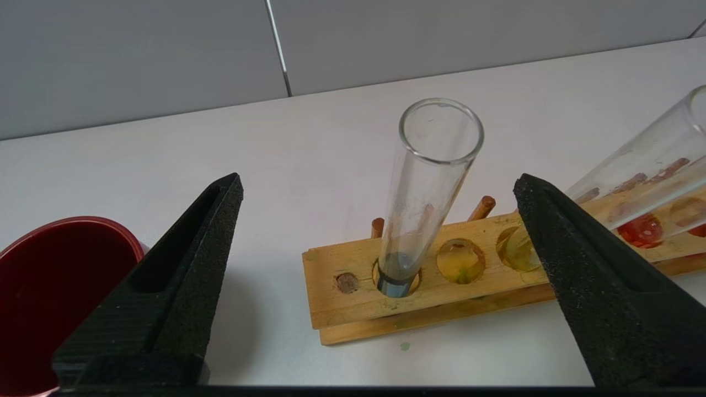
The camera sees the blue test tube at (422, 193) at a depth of 95mm.
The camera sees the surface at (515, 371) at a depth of 223mm.
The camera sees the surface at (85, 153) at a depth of 315mm.
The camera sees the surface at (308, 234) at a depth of 273mm.
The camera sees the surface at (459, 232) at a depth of 176mm.
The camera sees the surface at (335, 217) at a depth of 279mm.
